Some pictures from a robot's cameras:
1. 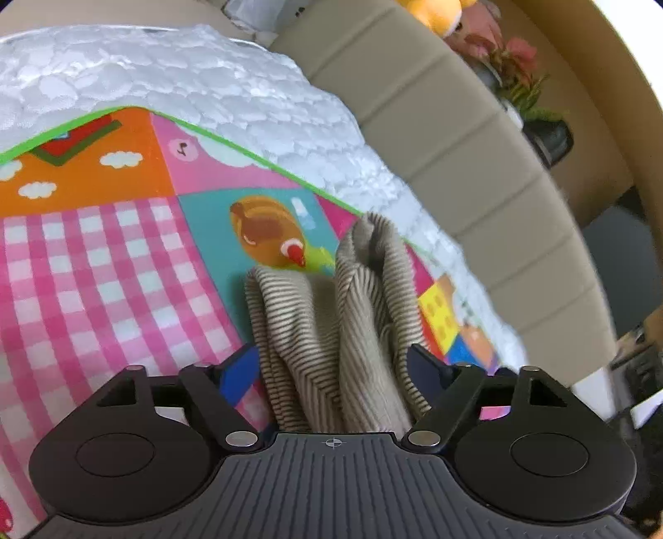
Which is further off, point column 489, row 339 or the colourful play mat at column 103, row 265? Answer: point column 489, row 339
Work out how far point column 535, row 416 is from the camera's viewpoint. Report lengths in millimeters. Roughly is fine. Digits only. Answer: 60
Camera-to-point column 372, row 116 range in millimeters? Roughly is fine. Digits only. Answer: 694
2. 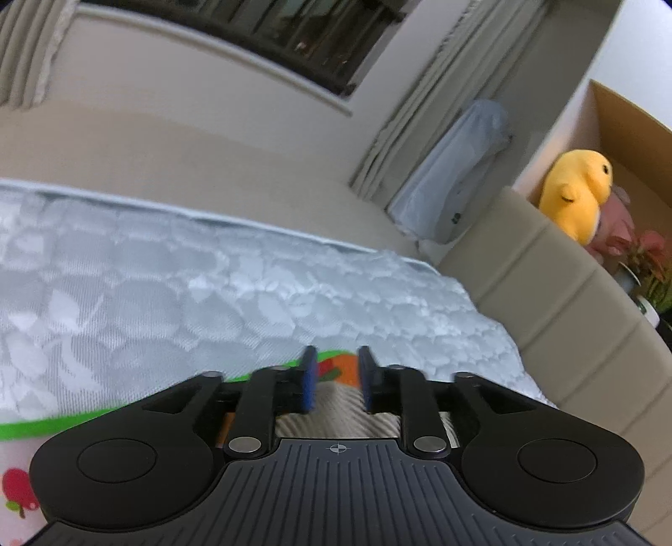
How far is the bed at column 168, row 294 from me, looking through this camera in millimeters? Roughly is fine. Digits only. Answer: 286
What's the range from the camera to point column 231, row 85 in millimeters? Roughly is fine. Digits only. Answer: 1011
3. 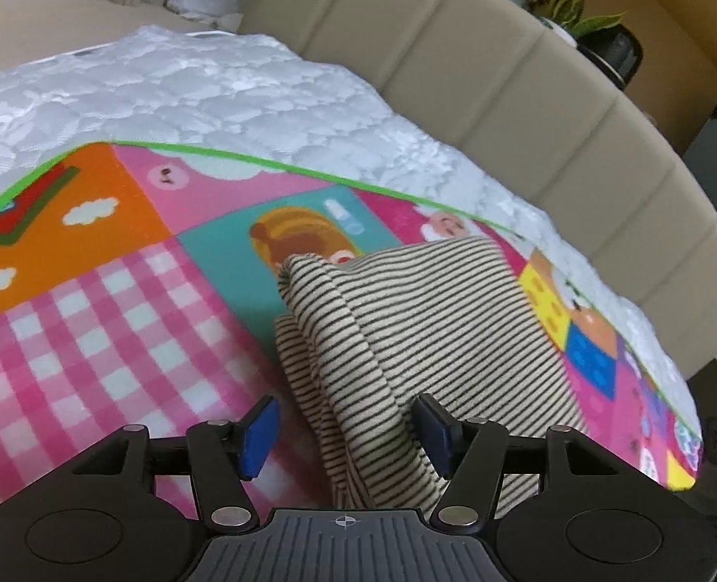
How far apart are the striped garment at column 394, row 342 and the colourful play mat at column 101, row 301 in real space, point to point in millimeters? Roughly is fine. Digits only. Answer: 154
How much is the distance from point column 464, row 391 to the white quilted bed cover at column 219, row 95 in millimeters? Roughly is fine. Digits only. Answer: 430
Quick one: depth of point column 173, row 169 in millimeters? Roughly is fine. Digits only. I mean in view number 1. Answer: 238
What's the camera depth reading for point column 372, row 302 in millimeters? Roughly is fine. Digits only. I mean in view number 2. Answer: 505
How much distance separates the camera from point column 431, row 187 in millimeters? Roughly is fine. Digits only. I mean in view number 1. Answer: 724
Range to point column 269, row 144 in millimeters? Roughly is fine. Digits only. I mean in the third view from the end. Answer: 387
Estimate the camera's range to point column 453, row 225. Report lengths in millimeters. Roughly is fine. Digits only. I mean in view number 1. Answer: 745
